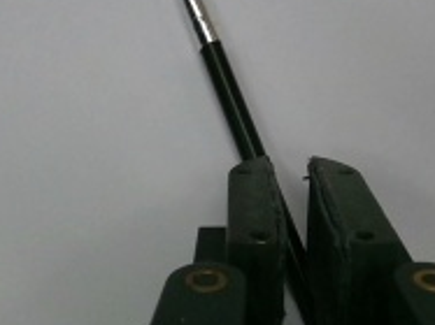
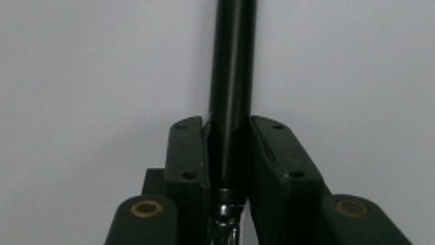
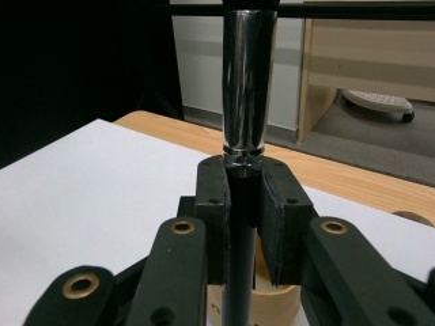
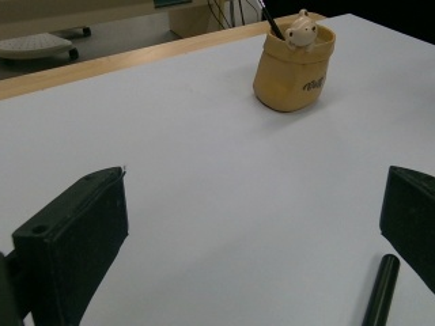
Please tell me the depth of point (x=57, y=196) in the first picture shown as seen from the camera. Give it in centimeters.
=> 11.9
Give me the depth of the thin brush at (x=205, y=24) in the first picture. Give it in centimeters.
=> 13.0
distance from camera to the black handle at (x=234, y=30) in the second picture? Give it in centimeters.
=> 9.6
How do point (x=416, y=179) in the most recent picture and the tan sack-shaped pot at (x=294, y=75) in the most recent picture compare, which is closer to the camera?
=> point (x=416, y=179) in the most recent picture
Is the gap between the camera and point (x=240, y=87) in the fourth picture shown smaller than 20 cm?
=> No.
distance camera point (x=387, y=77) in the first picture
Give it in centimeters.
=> 12.2
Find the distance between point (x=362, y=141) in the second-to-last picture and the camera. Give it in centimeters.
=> 154.4
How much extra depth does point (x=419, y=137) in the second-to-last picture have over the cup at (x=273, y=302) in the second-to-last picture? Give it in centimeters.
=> 134.5
